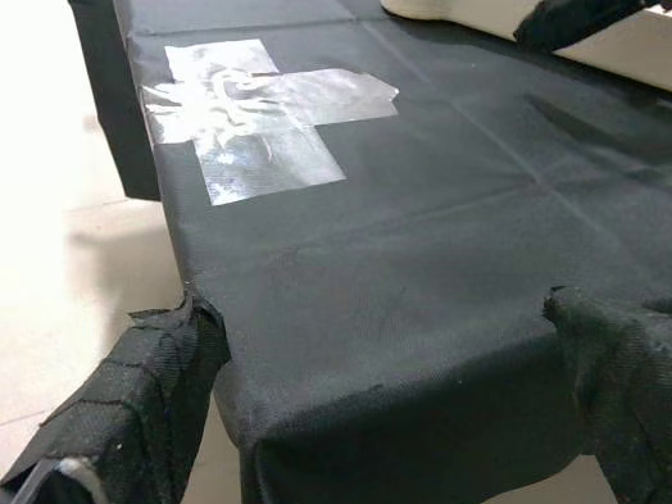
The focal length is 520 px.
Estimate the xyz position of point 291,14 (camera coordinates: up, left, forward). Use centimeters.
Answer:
(14.2, 2.7, 31.2)

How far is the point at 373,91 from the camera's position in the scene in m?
0.254

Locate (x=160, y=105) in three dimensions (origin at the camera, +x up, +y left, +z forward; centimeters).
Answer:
(6.6, 7.9, 23.8)

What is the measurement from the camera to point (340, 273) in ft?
0.550

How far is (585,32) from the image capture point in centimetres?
25.7

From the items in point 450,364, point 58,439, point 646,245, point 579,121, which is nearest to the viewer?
point 58,439

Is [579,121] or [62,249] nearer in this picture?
[579,121]

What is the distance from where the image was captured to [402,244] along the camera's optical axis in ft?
0.586

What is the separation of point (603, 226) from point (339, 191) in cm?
10.1

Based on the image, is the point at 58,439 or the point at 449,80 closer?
the point at 58,439

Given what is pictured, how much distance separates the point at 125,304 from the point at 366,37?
854mm

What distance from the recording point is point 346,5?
32.9cm

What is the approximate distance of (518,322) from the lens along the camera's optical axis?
0.516ft

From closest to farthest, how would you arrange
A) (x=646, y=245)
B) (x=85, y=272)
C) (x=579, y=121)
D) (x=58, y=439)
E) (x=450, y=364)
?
1. (x=58, y=439)
2. (x=450, y=364)
3. (x=646, y=245)
4. (x=579, y=121)
5. (x=85, y=272)

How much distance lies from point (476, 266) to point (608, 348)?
0.299ft

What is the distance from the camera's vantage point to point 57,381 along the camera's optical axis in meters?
0.874

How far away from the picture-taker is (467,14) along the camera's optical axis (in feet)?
1.049

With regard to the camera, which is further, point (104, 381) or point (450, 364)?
point (450, 364)

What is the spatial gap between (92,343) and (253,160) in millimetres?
852

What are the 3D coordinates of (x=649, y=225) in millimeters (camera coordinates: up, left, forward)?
(10, -121, 195)

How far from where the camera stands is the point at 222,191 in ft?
0.646

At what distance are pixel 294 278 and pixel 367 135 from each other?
0.090 meters
